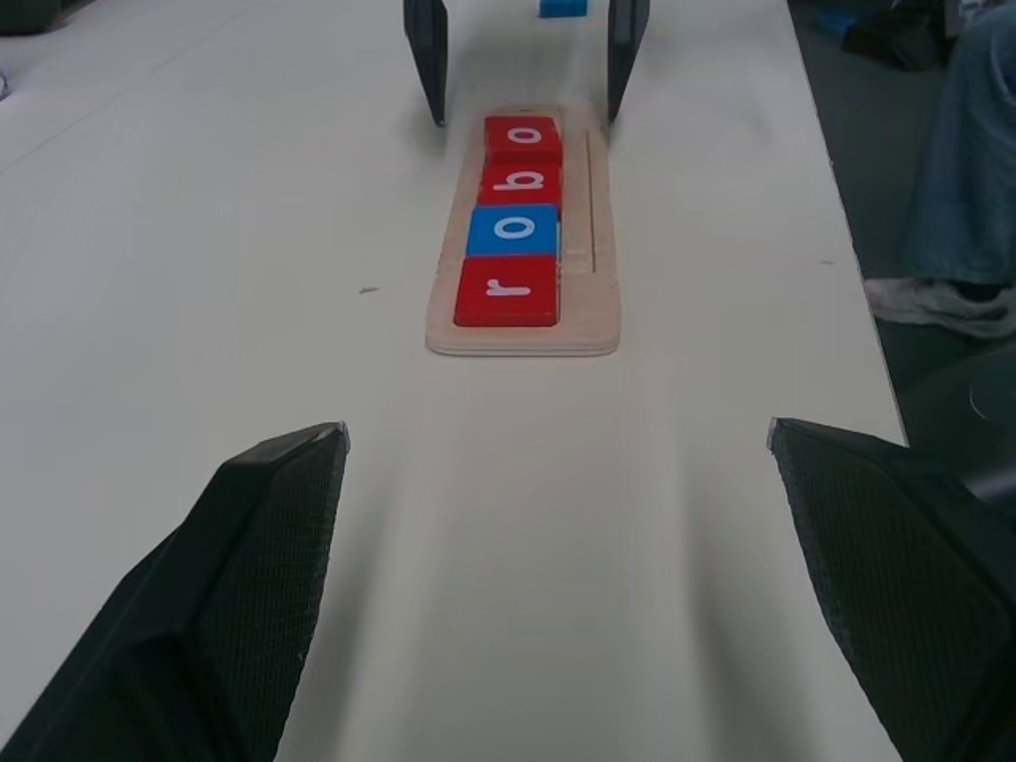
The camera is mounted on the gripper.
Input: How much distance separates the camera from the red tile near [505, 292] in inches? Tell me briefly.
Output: Around 7.6 inches.
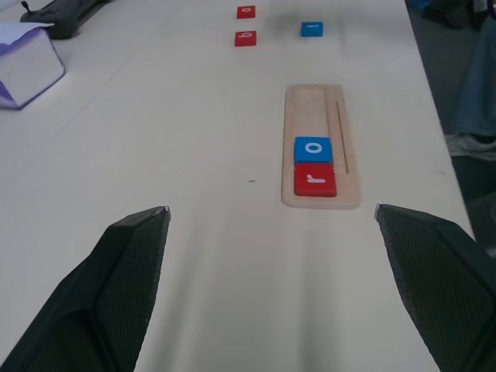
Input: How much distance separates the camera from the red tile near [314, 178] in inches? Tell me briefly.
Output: Around 9.0 inches.
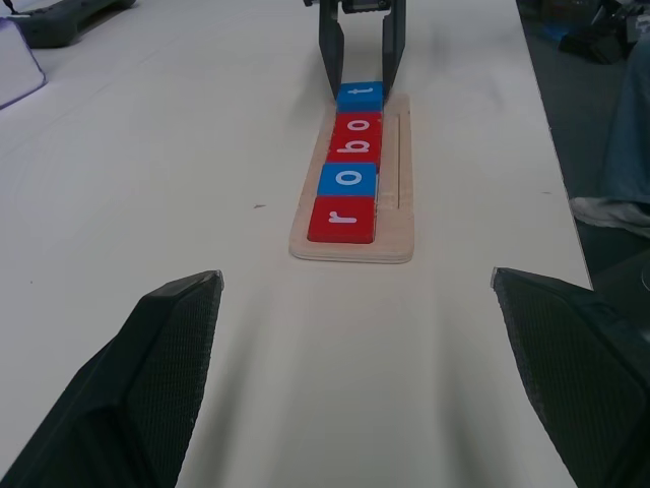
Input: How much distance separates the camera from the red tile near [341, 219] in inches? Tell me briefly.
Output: Around 7.7 inches.
